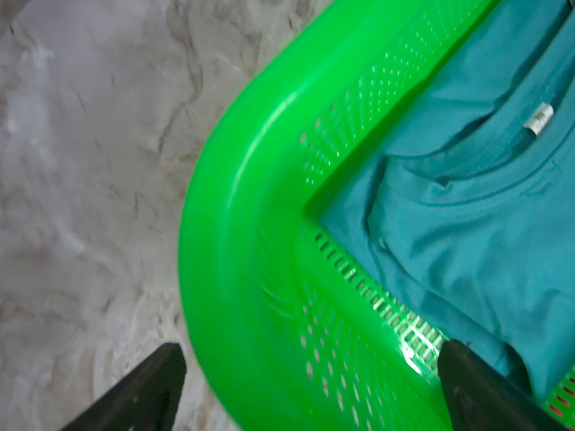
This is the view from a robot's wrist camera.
offset fingertips→the small label seen at (541,116), gripper frame, all three axes
A: 13.7 cm to the left / 6.2 cm up / 10.0 cm forward
B: 13.7 cm to the left / 6.2 cm down / 10.0 cm forward
C: 13.7 cm to the right / 6.2 cm down / 10.0 cm forward
D: 13.7 cm to the right / 6.2 cm up / 10.0 cm forward
D
Would a 4.4 cm advance of the TCP along its approach vector fall short of the teal cloth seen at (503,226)?
A: Yes
B: No
A
What planar move lines the claw up with the teal cloth, no forward motion?
A: 11.2 cm to the left / 0.8 cm up
B: 11.2 cm to the right / 0.8 cm up
B
